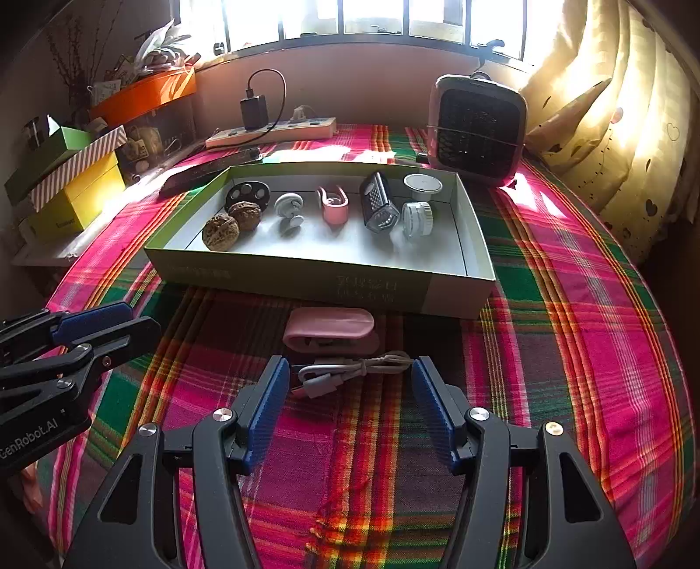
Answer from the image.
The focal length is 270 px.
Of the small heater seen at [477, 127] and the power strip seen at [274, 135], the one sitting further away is the power strip.
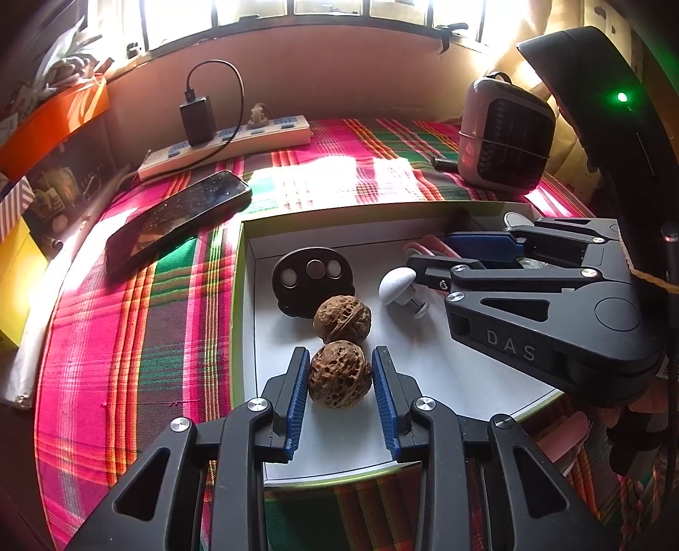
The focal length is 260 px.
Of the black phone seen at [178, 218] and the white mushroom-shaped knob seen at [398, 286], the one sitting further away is the black phone.
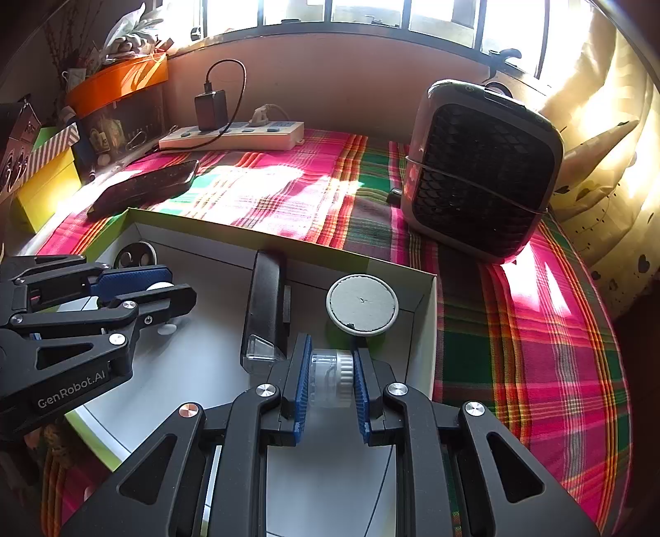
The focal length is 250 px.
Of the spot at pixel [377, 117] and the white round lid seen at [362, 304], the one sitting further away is the spot at pixel [377, 117].
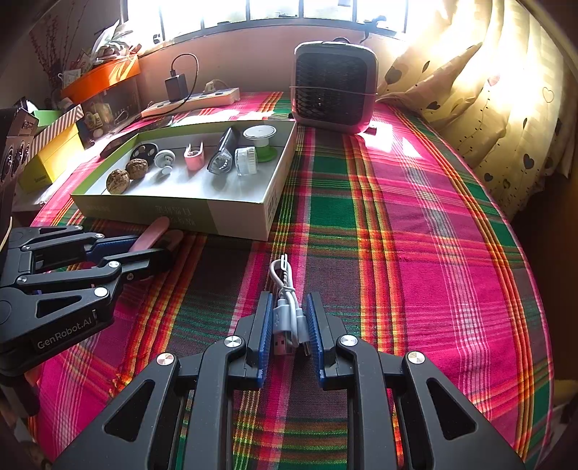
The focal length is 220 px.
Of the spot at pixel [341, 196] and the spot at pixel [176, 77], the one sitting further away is the spot at pixel [176, 77].
